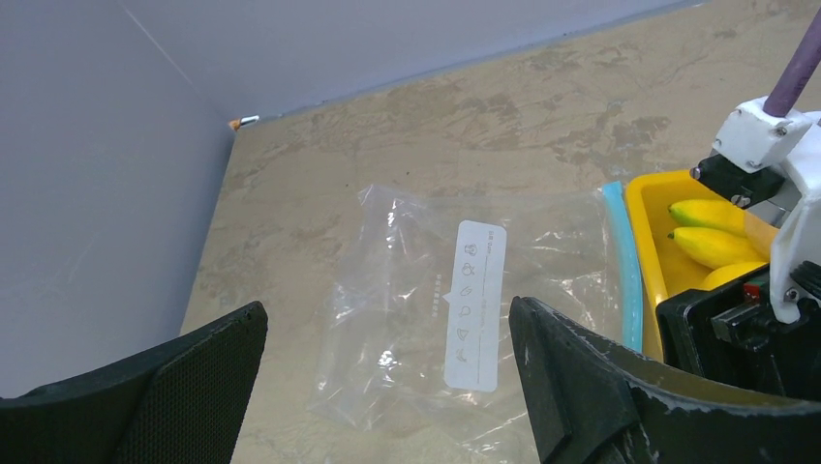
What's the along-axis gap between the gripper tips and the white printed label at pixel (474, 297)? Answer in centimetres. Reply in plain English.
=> The forward distance from the fingertips along the tool axis to the white printed label at pixel (474, 297) is 9.4cm.
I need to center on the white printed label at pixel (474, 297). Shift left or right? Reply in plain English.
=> The white printed label at pixel (474, 297) is positioned to the gripper's right.
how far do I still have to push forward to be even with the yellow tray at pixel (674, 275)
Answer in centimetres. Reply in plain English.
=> Only counting the approach direction, the yellow tray at pixel (674, 275) is forward of the fingertip plane by 13.7cm.
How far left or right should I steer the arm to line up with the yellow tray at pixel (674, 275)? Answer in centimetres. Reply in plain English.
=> The side-to-side move that centers the gripper on the yellow tray at pixel (674, 275) is 23.8cm right.
